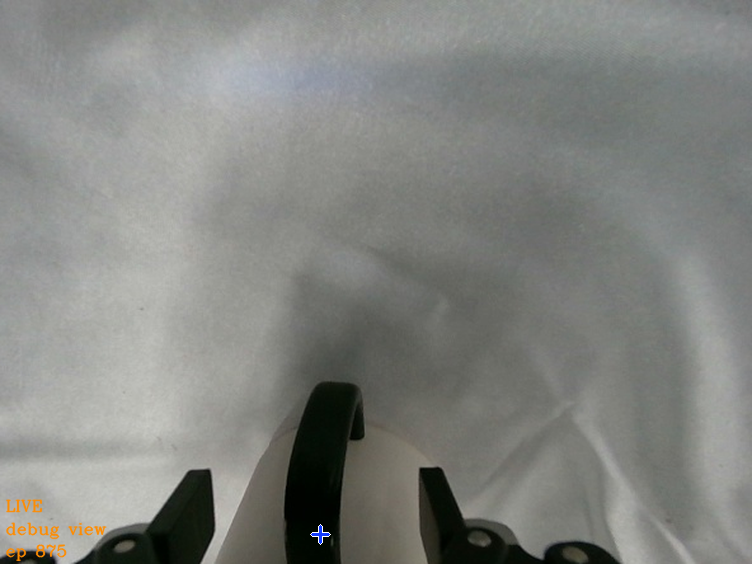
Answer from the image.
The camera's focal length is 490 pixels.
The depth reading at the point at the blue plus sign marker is 5.0 inches.
